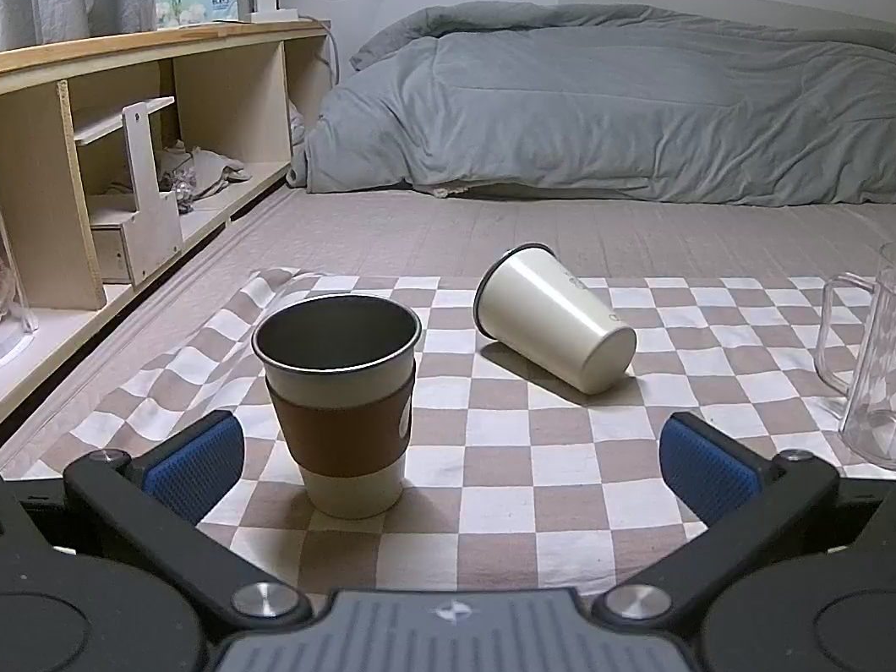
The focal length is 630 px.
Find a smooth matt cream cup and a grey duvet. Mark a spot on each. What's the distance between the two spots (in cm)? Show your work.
Smooth matt cream cup: at (535, 307), depth ~ 44.0 cm
Grey duvet: at (620, 101), depth ~ 114.6 cm
Gap across the image ~ 43.3 cm
Depth gap = 114.6 - 44.0 = 70.6 cm
Distance = sqrt(gap across the image**2 + depth gap**2) = sqrt(43.3**2 + 70.6**2) = 82.8 cm
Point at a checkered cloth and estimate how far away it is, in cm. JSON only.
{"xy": [535, 482], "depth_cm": 34.8}
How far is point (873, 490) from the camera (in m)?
0.083
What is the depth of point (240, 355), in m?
0.531
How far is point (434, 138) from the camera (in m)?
1.128
